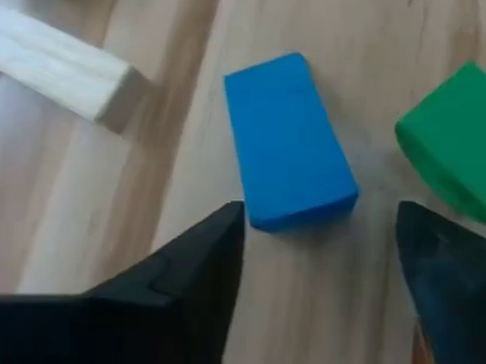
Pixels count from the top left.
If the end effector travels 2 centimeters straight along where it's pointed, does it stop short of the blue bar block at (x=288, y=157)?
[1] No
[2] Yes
[1] No
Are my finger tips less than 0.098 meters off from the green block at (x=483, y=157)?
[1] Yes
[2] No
[1] Yes
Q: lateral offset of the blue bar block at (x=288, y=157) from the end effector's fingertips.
11 millimeters left
